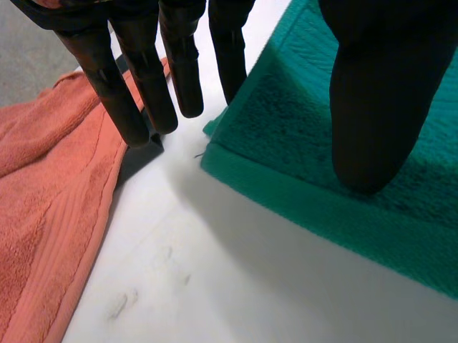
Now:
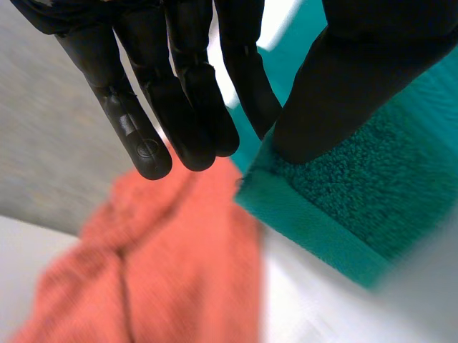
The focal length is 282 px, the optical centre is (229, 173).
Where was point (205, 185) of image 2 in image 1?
[87, 134]
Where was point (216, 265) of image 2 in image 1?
[62, 221]
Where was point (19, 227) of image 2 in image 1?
out of view
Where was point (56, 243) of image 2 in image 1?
out of view
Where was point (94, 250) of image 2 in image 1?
out of view
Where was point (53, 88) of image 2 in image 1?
out of view
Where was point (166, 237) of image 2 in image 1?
[22, 182]
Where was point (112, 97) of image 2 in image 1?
moved
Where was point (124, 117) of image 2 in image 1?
moved
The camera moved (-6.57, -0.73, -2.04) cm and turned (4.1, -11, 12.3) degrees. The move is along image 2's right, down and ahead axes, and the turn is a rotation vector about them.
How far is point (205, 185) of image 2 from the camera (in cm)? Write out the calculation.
Match in image 1: (87, 134)
Lens distortion: small
Corrected for the turn = (87, 134) rotated by (-4.1, 11, -12.3) degrees = (147, 180)
Shift in x = 147 − 205 = -58 px
Pixels from centre = 147 − 229 = -82 px
Depth = (focal length × move right − pixels from centre × move ahead) / shift = (282 × (-6.57) − (-82) × (-2.04)) / (-58) = (-1852.74 − 167.28) / (-58) = -2020.02 / (-58) = 34.8 cm
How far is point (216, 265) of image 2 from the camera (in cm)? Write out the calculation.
Match in image 1: (62, 221)
Lens distortion: small
Corrected for the turn = (62, 221) rotated by (-4.1, 11, -12.3) degrees = (141, 264)
Shift in x = 141 − 216 = -75 px
Pixels from centre = 141 − 229 = -88 px
Depth = (focal length × move right − pixels from centre × move ahead) / shift = (282 × (-6.57) − (-88) × (-2.04)) / (-75) = (-1852.74 − 179.52) / (-75) = -2032.26 / (-75) = 27.1 cm
